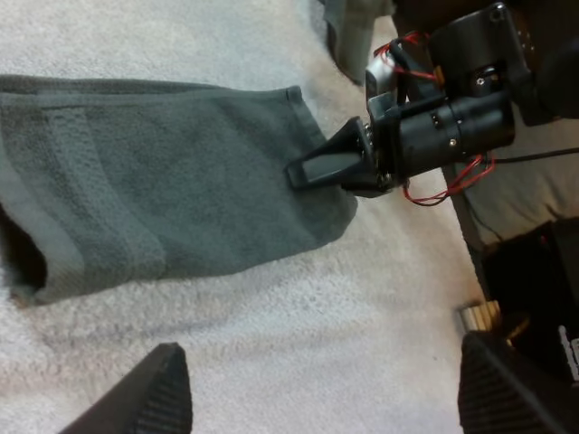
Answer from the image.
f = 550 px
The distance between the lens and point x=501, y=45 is 39 centimeters.
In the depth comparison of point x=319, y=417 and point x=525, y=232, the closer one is point x=319, y=417.
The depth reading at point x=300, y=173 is 44 centimeters.
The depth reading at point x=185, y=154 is 39 centimeters.
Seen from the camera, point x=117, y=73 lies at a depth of 39 centimeters.
